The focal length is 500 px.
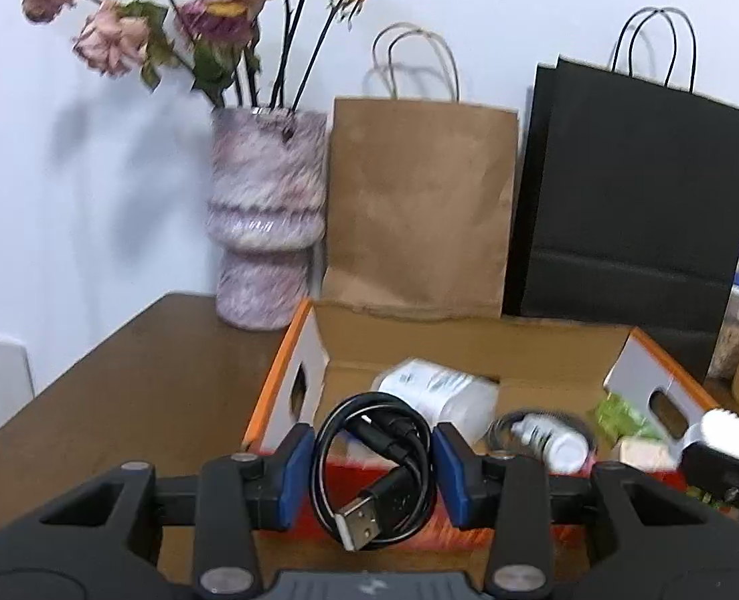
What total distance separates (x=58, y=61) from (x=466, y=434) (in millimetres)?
742

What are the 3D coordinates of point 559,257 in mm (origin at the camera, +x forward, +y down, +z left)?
(486, -45, -194)

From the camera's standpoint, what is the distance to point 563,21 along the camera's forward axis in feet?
1.64

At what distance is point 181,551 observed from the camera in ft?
0.82

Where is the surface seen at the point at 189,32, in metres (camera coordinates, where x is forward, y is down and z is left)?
(0.453, -0.286, 0.192)

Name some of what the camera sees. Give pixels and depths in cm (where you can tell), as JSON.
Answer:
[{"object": "white cap", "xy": [729, 437], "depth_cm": 17.1}, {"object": "coiled black USB cable", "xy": [375, 471]}, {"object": "small white bottle", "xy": [552, 444], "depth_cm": 31.2}]

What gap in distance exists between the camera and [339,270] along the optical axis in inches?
22.90

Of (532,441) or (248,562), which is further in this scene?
(532,441)

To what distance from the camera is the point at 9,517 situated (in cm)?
24.1

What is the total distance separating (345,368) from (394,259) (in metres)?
0.14

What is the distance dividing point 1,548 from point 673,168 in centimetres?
56.6

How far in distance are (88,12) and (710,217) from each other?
85.2 cm

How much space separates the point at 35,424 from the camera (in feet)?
1.10

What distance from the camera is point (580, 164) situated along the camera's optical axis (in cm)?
45.7

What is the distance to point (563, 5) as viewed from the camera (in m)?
0.49

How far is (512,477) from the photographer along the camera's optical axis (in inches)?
3.65

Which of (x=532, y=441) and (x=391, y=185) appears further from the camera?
(x=391, y=185)

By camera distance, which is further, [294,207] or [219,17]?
[294,207]
